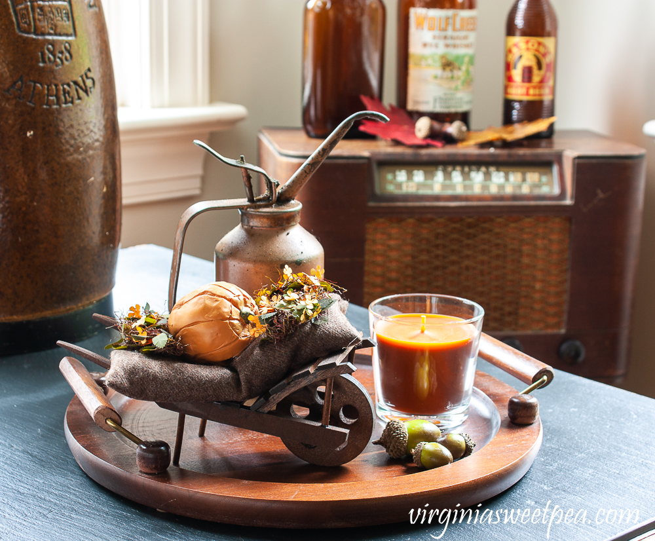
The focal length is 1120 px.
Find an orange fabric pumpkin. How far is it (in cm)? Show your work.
Position in the image: (212, 321)
Edge pixels: (182, 343), (249, 295)
Apparent size = sqrt((249 - 182)^2 + (343 - 295)^2) = 82 px
True size ≈ 6.0 cm
Depth = focal length * true size / apparent size = 1120 * 6.0 / 82 = 82.0 cm
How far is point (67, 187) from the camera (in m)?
1.076
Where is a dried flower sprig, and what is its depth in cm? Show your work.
Position in the image: (292, 303)
Edge pixels: (250, 327), (331, 281)
Apparent size = sqrt((331 - 250)^2 + (327 - 281)^2) = 93 px
True size ≈ 6.8 cm
Depth = focal length * true size / apparent size = 1120 * 6.8 / 93 = 81.9 cm
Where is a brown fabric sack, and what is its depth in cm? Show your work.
Position in the image: (231, 374)
Edge pixels: (111, 388), (359, 336)
Apparent size = sqrt((359 - 111)^2 + (388 - 336)^2) = 253 px
True size ≈ 18.0 cm
Depth = focal length * true size / apparent size = 1120 * 18.0 / 253 = 79.7 cm
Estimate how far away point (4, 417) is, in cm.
96.1
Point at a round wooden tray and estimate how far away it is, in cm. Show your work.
Position in the image: (291, 481)
Edge pixels: (81, 467), (530, 464)
Apparent size = sqrt((530 - 81)^2 + (467 - 464)^2) = 449 px
True size ≈ 32.5 cm
Depth = focal length * true size / apparent size = 1120 * 32.5 / 449 = 81.1 cm
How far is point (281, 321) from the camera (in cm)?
81.2
